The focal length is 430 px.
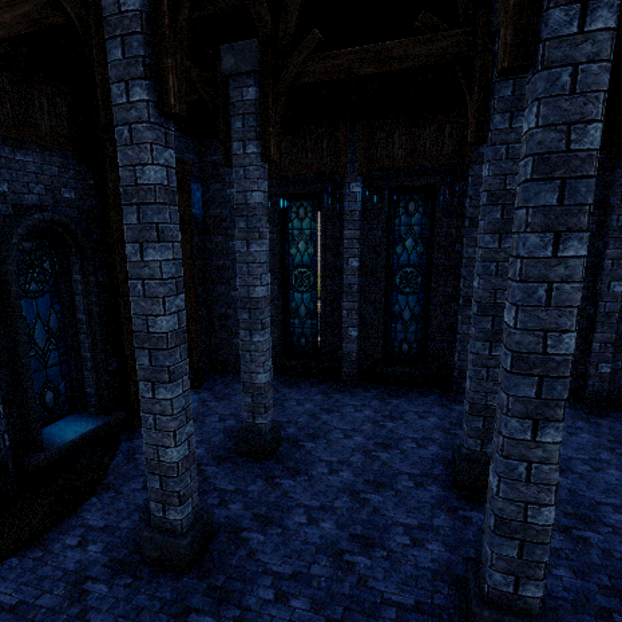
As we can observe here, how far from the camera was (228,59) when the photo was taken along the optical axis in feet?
23.3

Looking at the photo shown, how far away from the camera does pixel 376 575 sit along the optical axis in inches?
210

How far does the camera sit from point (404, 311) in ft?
40.5

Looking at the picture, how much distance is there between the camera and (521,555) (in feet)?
13.7

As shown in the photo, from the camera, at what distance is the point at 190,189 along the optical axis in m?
11.4

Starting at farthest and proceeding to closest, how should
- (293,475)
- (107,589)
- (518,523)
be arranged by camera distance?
(293,475) > (107,589) > (518,523)

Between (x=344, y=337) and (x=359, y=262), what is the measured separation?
7.03 ft

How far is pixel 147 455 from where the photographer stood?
5.09 metres

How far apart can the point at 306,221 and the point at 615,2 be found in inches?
373

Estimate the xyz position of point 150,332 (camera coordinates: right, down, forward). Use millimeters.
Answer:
(-1879, 255, 4803)

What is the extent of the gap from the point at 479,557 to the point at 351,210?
854 cm

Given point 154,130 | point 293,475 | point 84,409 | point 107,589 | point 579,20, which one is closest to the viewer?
point 579,20

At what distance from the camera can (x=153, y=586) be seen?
497 cm

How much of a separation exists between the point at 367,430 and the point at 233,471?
10.7ft

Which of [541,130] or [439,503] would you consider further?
[439,503]

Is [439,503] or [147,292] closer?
[147,292]

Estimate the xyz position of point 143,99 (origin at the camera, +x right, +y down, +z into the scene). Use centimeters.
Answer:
(-174, -217, 440)

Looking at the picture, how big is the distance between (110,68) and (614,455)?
10.4m

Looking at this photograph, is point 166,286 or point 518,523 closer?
point 518,523

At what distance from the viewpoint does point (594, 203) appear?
1069 cm

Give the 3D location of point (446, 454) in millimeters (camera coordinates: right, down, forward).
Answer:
(2602, 2830, 8538)

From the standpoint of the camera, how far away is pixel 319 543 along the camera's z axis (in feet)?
19.3

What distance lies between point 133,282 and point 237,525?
3943mm
